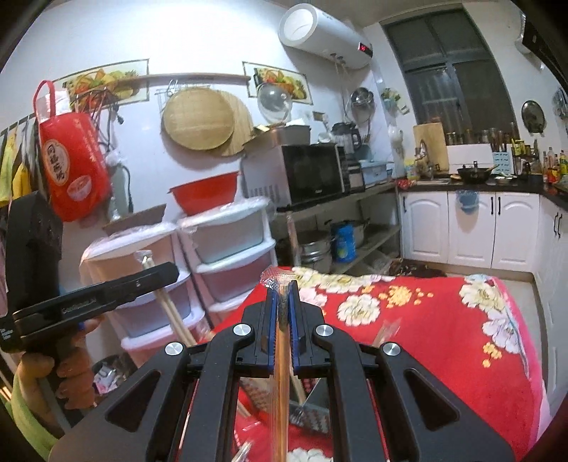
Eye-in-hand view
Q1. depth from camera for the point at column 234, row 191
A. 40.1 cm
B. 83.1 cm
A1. B

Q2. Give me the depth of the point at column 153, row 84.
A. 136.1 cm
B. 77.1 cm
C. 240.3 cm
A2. B

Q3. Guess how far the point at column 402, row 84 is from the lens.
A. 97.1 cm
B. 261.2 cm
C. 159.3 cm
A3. C

